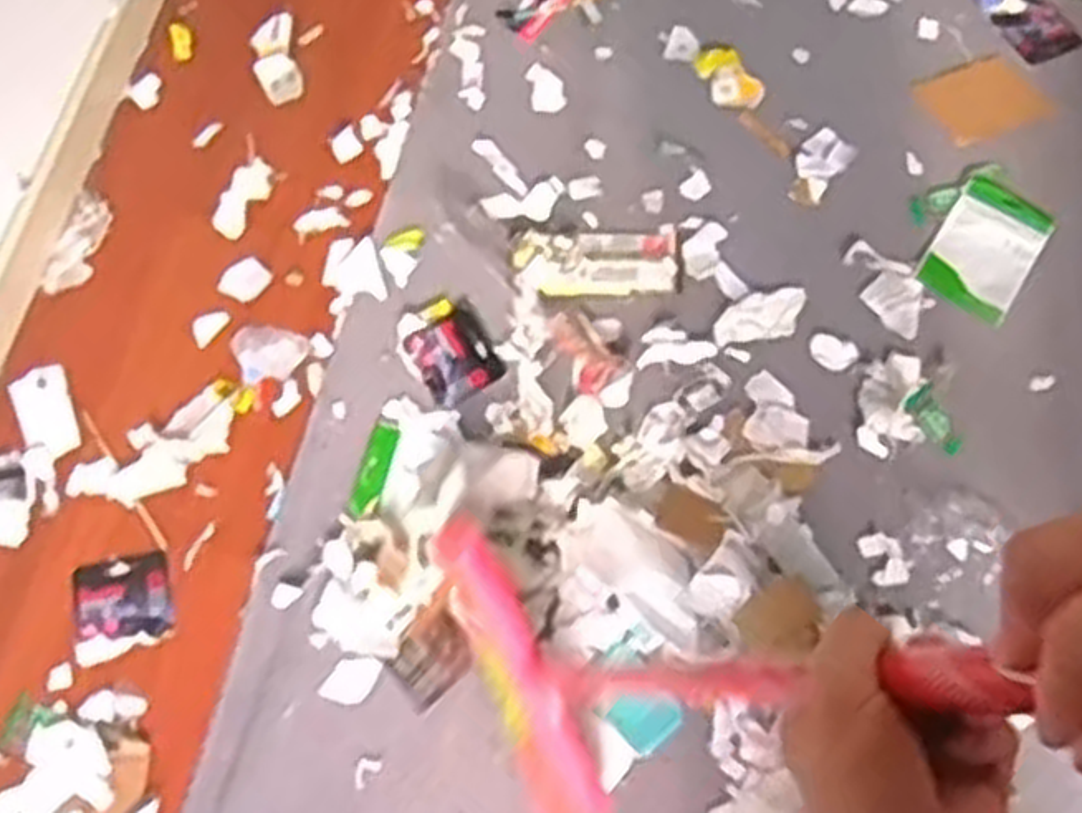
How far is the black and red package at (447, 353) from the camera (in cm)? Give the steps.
Endpoints: (431, 319), (475, 393)
Physical size ~ 10.4 cm
Size in the image = sqrt((475 - 431)**2 + (393 - 319)**2) = 86 px
Focal length ~ 1230 px
Distance from the camera = focal length * physical size / size in the image = 1230 * 10.4 / 86 = 148.7 cm
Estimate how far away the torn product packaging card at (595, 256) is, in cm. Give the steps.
Endpoints: (510, 263), (680, 261)
Physical size ~ 21.3 cm
Size in the image = sqrt((680 - 510)**2 + (263 - 261)**2) = 170 px
Distance from the camera = focal length * physical size / size in the image = 1230 * 21.3 / 170 = 154.1 cm
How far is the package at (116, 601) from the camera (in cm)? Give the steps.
Endpoints: (72, 595), (172, 595)
Physical size ~ 10.9 cm
Size in the image = 172 - 72 = 100 px
Distance from the camera = focal length * physical size / size in the image = 1230 * 10.9 / 100 = 134.1 cm
